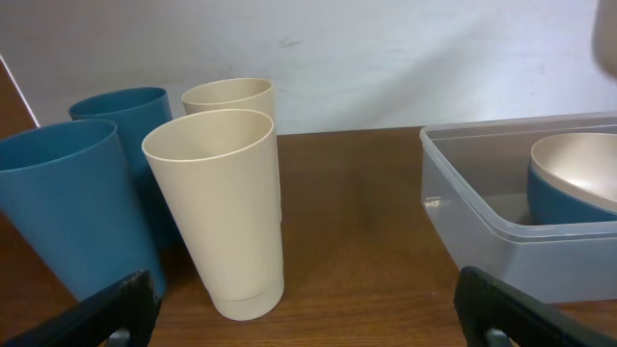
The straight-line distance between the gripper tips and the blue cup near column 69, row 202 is 19.9cm.
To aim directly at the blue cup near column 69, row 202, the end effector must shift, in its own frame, down.
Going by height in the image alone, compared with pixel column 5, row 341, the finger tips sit higher.
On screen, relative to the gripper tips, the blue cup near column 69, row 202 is higher.
